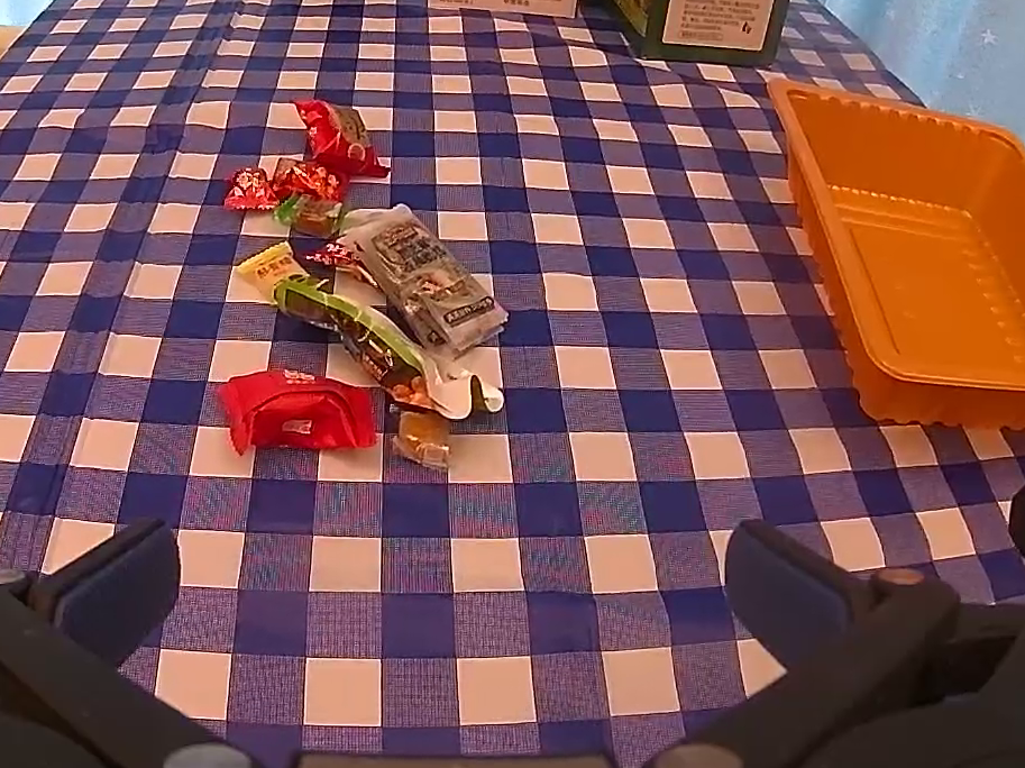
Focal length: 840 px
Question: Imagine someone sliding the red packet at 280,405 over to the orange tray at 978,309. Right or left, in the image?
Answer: Right

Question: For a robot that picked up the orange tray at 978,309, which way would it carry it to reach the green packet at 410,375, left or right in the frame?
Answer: Left

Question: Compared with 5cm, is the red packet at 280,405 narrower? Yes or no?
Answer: Yes

